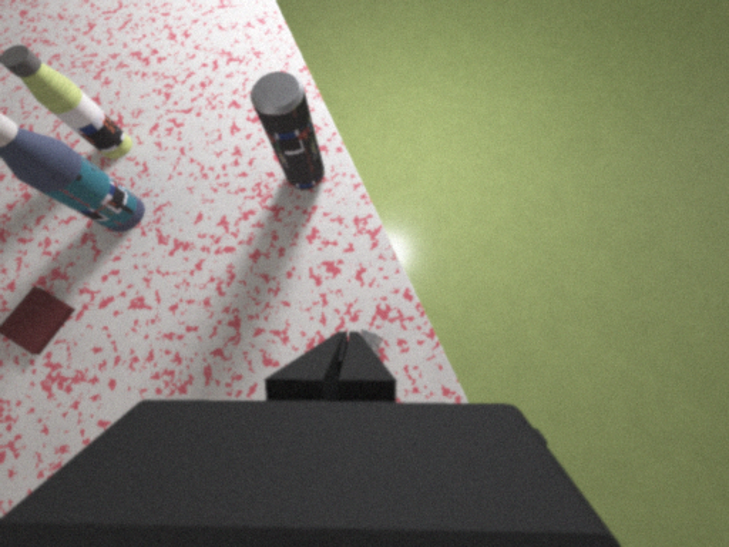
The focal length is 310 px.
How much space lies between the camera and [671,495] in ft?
2.910

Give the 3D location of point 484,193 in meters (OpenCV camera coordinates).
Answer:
(0.469, -0.314, 1.212)

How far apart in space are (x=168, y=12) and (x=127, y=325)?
0.544 meters

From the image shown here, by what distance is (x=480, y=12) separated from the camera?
1.526 meters

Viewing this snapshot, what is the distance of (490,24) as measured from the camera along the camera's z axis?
1496 millimetres

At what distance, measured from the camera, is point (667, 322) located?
3.396ft

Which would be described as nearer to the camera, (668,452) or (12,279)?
(12,279)

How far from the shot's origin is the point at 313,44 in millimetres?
1498

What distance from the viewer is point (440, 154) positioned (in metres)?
1.276

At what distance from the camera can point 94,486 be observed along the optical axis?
50mm

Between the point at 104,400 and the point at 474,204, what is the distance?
118.5cm

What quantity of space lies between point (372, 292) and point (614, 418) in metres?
1.044

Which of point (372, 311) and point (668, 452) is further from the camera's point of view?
point (668, 452)

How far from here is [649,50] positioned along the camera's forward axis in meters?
1.408

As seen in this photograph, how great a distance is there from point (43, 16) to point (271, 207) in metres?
0.589

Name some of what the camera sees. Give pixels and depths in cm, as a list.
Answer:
- can (289, 127): 30.9 cm
- bottle (69, 177): 31.6 cm
- tile (36, 321): 36.5 cm

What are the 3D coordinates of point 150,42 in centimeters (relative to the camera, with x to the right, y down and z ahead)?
(-35.6, -38.4, 51.6)

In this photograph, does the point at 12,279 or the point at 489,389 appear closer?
the point at 12,279
